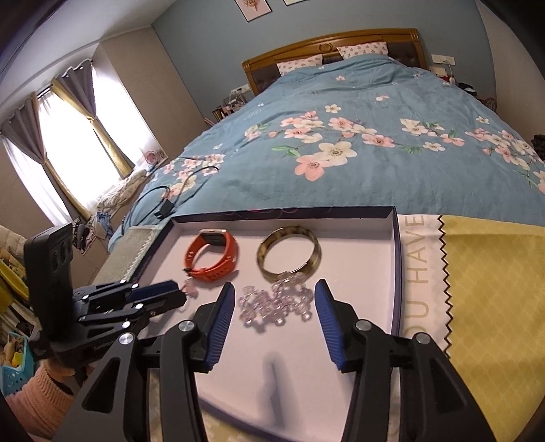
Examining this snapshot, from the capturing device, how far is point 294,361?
0.442 ft

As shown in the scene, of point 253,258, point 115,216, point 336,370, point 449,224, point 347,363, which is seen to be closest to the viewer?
point 347,363

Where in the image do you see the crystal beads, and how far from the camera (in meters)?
(276, 303), 0.169 meters

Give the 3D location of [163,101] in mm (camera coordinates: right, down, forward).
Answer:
(-1344, -1636, 1901)

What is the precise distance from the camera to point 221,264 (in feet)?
0.68

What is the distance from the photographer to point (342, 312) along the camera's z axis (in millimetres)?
87

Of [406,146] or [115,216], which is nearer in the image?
[406,146]

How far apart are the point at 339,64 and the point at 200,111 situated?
1.99 m

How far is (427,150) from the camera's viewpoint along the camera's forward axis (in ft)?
1.16

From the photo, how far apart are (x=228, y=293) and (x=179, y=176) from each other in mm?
899

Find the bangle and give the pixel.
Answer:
[290, 253]

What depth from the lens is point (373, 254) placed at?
16.9 centimetres

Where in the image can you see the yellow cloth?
(484, 289)

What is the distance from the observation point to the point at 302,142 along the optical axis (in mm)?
477

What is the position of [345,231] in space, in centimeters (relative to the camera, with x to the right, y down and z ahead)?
(6.8, -0.4, 19.0)

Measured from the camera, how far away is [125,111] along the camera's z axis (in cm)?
169.8

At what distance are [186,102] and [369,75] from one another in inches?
89.35

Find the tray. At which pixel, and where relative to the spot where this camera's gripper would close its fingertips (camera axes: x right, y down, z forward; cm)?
(397,272), offset (8.6, -1.0, -0.1)

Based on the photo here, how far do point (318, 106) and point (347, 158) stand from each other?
420mm

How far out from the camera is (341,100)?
0.69 metres
